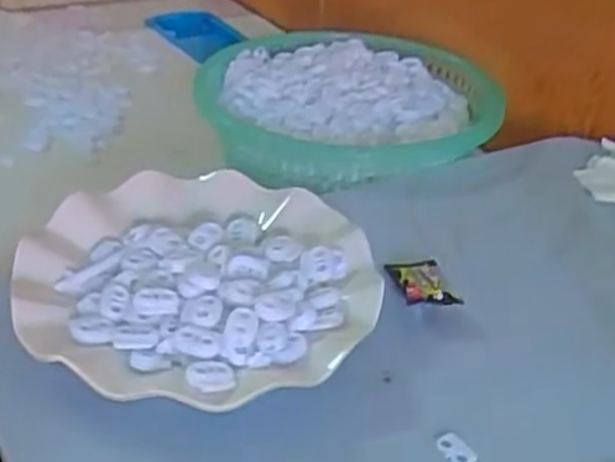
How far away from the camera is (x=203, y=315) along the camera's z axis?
40.7 centimetres

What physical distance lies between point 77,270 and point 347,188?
0.658 feet

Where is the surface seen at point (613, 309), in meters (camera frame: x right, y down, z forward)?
(0.174, 0.044, 0.476)

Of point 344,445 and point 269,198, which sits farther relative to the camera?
point 269,198

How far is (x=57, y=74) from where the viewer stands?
0.898 m

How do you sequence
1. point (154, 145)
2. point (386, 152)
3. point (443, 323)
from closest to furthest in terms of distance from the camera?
point (443, 323)
point (386, 152)
point (154, 145)

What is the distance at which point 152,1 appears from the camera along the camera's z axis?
119.2cm

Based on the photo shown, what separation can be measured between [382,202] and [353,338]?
18.6cm

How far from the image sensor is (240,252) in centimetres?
44.8

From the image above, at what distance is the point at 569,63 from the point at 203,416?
413 millimetres

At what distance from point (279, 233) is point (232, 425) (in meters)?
0.142

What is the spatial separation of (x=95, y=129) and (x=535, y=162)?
1.345 feet

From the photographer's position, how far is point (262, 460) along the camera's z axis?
1.187ft

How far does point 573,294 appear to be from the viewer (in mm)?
488

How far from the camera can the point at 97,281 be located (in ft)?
1.422

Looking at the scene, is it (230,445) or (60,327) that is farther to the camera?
(60,327)

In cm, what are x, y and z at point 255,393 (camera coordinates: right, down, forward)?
(-2.3, 7.1, 36.9)

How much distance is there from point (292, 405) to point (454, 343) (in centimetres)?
11.0

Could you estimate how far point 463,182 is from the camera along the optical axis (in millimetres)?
587

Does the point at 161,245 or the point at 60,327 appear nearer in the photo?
the point at 60,327

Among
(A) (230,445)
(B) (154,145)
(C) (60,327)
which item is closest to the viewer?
(A) (230,445)

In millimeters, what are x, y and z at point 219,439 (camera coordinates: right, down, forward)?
(-38, 89, 361)

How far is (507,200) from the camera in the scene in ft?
1.870
